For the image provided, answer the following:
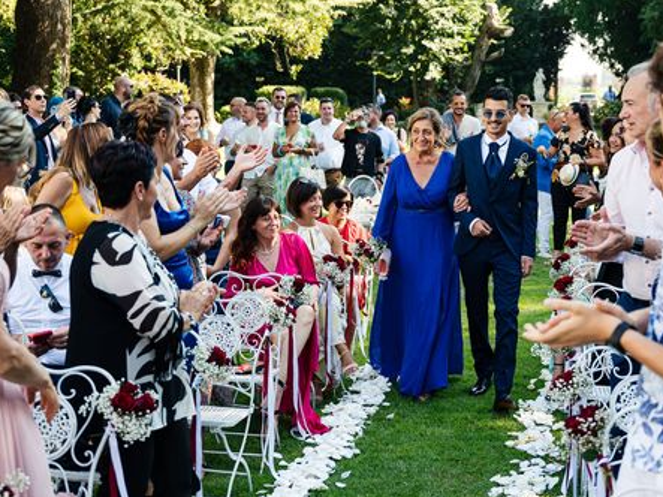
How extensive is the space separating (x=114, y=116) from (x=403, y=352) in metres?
7.77

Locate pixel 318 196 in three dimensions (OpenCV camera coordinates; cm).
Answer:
(-11, -41, 804)

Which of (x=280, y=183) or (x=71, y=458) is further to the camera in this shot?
(x=280, y=183)

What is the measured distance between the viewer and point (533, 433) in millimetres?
6830

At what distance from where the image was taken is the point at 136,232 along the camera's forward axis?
13.3 ft

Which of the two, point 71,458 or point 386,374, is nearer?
point 71,458

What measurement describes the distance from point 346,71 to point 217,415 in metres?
41.0

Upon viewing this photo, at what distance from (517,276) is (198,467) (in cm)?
304

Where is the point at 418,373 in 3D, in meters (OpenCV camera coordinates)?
(0.67, 0.96, 7.80)

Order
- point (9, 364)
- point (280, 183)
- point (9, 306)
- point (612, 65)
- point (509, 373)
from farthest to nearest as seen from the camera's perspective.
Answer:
1. point (612, 65)
2. point (280, 183)
3. point (509, 373)
4. point (9, 306)
5. point (9, 364)

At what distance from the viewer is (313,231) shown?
26.7 feet

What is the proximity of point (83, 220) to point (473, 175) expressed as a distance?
10.1 feet

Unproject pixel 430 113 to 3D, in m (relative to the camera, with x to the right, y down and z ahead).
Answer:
(0.77, -1.06, 7.86)

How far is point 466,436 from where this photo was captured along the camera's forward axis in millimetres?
6870

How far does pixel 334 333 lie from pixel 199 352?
2924 mm

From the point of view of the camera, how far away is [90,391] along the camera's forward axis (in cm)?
411

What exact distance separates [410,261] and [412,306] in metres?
0.36

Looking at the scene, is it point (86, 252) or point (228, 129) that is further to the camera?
point (228, 129)

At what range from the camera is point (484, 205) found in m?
7.43

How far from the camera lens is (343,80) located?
46014 millimetres

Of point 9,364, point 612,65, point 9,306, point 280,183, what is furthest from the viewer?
point 612,65

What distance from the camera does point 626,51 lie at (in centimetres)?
4761

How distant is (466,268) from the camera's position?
7.58 metres
